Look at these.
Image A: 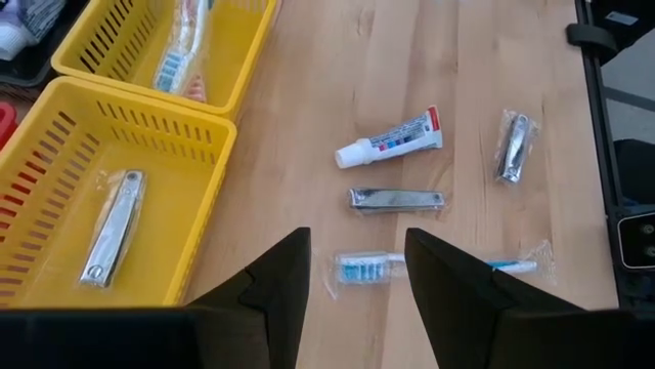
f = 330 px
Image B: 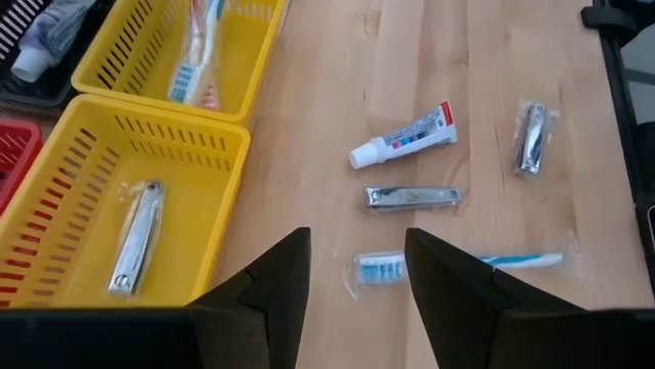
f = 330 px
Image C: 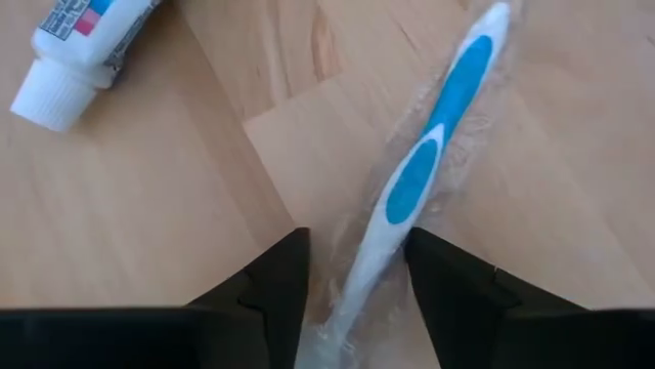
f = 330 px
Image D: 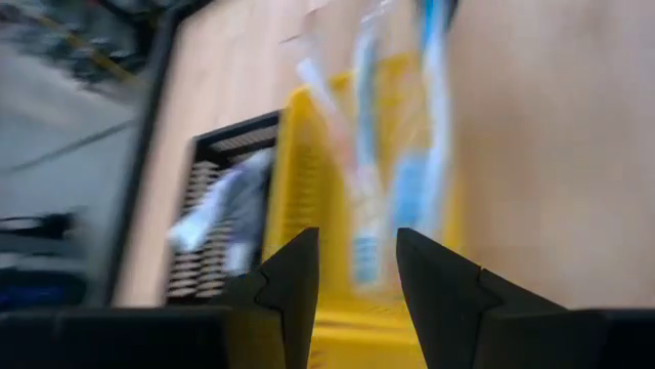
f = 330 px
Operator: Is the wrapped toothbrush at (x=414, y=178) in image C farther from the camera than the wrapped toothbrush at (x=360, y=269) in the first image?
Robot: No
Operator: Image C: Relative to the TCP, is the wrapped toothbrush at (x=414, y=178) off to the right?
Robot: Yes
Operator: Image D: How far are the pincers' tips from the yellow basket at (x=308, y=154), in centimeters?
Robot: 14.0 cm
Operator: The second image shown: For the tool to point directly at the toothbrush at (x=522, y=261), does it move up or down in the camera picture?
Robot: Down
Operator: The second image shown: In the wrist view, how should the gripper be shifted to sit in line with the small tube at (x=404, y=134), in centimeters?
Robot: Right: 4.8 cm / up: 0.5 cm
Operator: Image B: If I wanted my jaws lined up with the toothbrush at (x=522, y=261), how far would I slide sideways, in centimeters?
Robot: Right: 13.5 cm
